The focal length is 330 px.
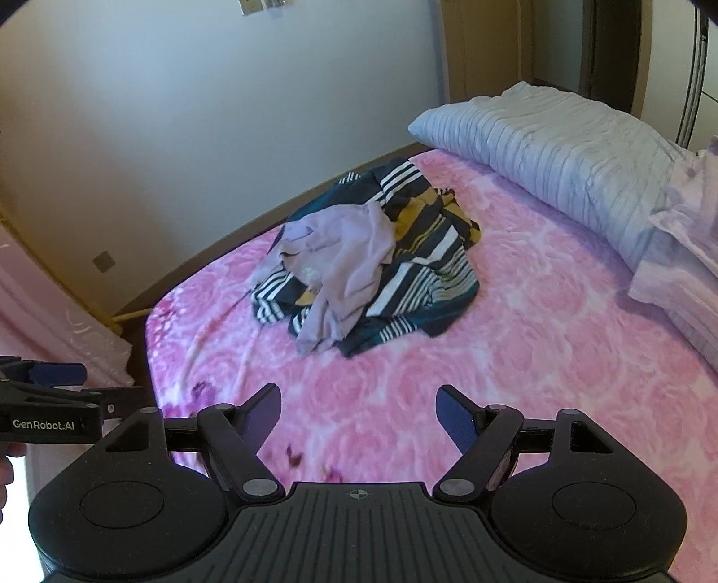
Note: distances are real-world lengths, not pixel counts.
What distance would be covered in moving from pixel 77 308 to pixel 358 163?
163.2cm

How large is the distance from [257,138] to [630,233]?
1.552 m

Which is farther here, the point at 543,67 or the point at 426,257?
the point at 543,67

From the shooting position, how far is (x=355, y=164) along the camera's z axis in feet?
6.021

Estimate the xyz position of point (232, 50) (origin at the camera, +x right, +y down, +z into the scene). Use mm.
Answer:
(-532, -1120, 1058)

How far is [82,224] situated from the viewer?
115.3 cm

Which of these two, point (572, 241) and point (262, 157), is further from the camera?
point (262, 157)

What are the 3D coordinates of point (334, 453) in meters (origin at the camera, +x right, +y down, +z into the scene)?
(-0.024, 0.176, 0.378)

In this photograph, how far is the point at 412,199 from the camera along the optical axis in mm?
560

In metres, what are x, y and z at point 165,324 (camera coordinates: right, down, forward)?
(-0.355, 0.032, 0.555)

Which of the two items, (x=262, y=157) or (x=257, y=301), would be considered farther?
(x=262, y=157)

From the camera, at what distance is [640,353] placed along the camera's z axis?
0.386m

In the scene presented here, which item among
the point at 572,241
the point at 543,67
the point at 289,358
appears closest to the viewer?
the point at 289,358

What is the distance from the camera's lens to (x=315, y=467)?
36.9 centimetres

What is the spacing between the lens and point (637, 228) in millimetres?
413

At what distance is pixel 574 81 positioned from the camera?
1.856 metres

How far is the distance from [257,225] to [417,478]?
1671 millimetres

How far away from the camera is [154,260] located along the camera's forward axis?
1.536 meters

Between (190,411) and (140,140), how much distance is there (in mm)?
1305

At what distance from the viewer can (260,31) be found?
105.4 centimetres

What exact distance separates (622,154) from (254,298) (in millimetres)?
831

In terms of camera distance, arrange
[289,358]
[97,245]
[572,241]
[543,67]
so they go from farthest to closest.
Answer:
[543,67] → [97,245] → [572,241] → [289,358]

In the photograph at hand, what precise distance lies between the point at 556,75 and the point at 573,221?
8.561ft
